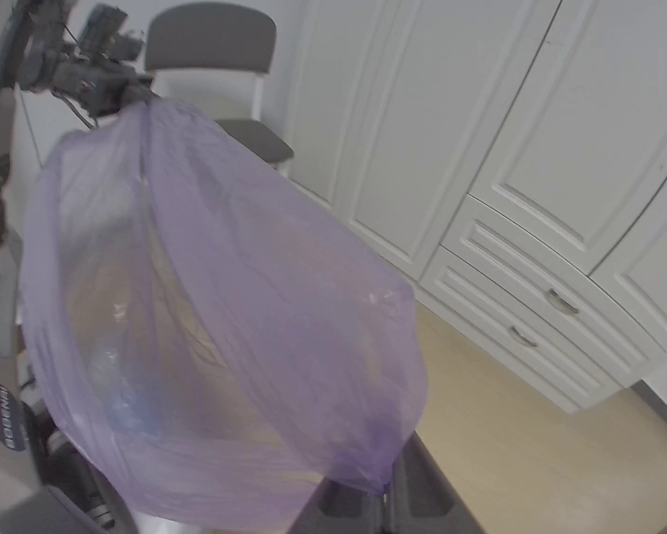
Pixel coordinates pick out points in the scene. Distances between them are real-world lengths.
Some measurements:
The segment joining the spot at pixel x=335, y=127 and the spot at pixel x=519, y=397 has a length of 1146 mm.
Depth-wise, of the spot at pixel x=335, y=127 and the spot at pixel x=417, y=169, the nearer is the spot at pixel x=417, y=169.
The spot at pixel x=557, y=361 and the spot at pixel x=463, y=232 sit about 528 mm from each other.
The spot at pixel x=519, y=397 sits 607 mm from the camera.
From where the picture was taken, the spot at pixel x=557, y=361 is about 534 mm away.
